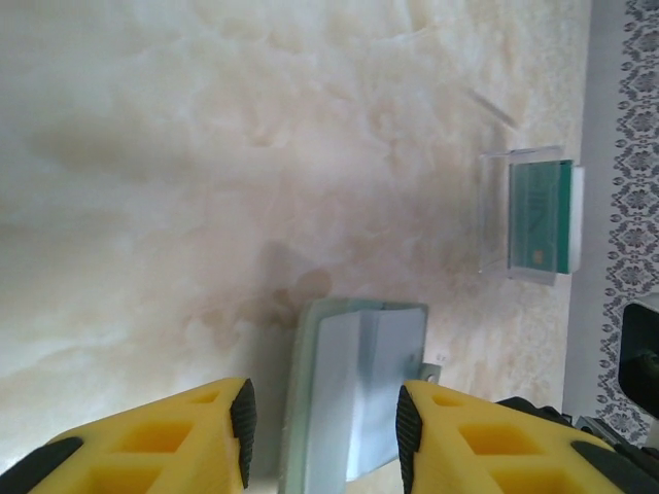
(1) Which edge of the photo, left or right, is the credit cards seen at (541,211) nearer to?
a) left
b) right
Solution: b) right
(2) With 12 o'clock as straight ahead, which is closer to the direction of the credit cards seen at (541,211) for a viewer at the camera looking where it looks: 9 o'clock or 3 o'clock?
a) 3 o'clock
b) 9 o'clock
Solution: a) 3 o'clock
